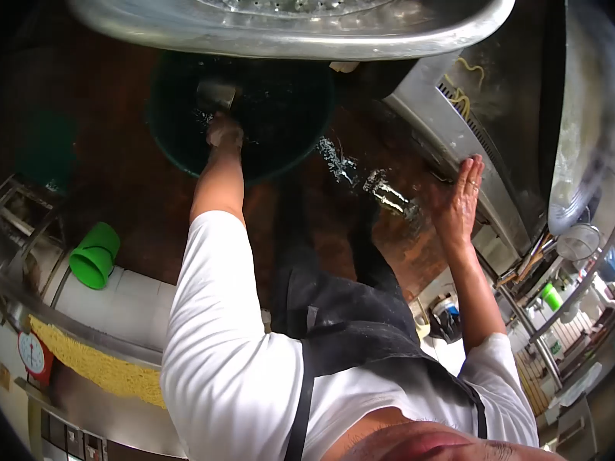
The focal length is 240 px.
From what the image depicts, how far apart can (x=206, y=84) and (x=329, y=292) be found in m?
0.67

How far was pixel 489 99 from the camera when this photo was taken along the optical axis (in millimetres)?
334

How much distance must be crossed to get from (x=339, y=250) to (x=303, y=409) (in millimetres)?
1323

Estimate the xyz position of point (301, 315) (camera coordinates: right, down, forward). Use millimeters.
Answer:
(-16, 211, 566)

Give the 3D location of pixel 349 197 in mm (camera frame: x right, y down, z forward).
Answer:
(266, -212, 1501)

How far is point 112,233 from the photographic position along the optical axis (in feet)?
3.29

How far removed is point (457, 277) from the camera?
0.37 metres

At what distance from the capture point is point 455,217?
1.205 feet

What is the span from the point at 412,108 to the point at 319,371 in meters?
0.35

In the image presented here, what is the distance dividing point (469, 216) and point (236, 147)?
0.49 metres

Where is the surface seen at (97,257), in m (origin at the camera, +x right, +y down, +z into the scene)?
(-1.075, 0.131, 0.848)

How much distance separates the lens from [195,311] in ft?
0.66

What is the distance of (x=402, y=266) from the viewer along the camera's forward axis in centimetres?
186.4

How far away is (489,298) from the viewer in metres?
0.33

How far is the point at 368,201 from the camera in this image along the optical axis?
1358 mm

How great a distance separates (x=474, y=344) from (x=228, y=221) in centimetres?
45.1

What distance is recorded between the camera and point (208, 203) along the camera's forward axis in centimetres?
34.7
